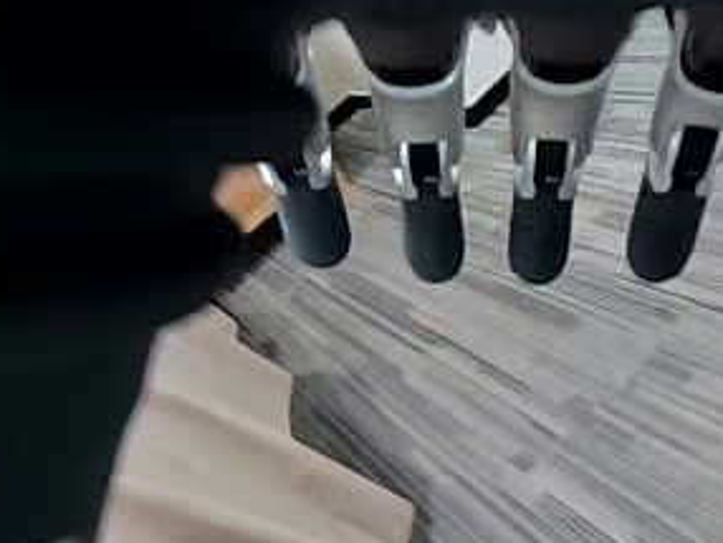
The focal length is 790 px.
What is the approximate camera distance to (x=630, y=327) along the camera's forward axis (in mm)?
875

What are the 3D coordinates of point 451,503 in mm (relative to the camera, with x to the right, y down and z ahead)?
(98, 257, 854)

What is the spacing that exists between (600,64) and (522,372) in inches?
32.40

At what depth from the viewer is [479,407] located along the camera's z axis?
3.078 ft

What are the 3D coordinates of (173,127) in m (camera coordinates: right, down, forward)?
(-0.013, -0.010, 0.061)

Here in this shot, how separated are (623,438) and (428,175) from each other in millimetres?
673

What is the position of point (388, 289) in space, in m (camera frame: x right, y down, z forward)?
(0.043, 0.029, 1.272)

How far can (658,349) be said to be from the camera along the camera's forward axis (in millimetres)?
823

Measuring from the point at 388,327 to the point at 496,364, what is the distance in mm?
257

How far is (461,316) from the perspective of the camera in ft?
3.588

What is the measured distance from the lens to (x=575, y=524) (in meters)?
0.728

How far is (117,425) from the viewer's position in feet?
0.218

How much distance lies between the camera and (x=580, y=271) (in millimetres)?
1002

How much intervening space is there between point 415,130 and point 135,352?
105 mm

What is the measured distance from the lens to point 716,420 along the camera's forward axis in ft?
2.336

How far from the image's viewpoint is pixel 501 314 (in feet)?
3.418

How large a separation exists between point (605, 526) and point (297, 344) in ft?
2.352
